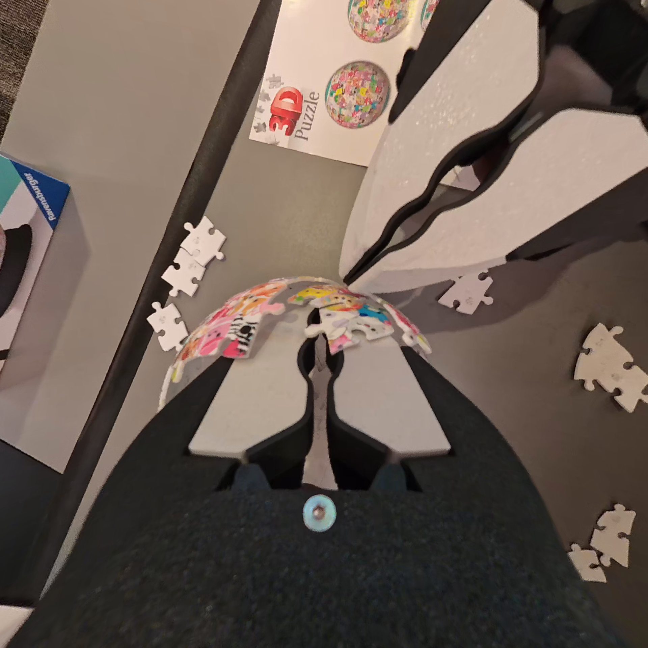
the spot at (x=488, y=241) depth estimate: 8.7 cm.
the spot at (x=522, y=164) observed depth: 8.0 cm.
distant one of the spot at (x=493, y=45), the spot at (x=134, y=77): The spot at (x=134, y=77).
